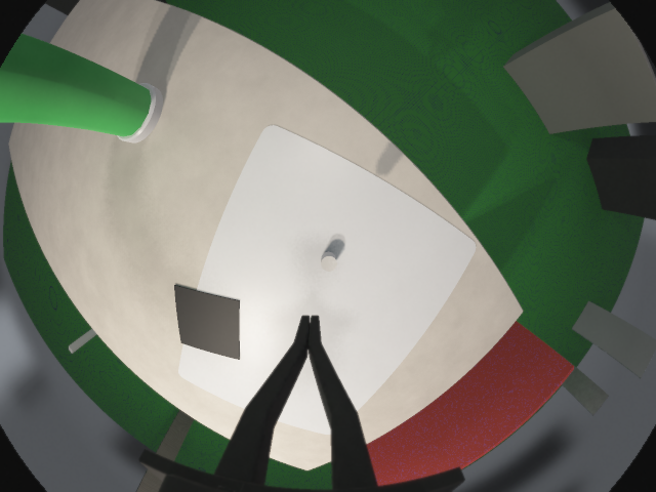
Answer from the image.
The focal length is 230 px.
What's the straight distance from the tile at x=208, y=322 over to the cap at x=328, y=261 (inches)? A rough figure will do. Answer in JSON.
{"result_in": 8}

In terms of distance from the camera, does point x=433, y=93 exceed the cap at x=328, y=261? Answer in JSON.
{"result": true}

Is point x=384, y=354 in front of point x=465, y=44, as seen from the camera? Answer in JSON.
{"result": true}

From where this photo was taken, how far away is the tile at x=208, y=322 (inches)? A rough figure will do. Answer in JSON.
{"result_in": 11}

